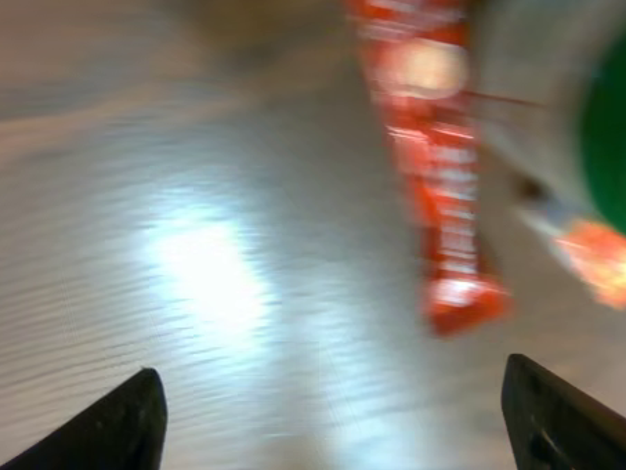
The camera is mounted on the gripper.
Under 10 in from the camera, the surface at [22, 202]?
yes
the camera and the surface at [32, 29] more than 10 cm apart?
yes
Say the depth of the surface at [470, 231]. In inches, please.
7.0 in
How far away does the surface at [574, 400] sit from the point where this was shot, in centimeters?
7.2 cm
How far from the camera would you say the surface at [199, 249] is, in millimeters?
169 mm
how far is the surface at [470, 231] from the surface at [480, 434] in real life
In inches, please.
5.2 in
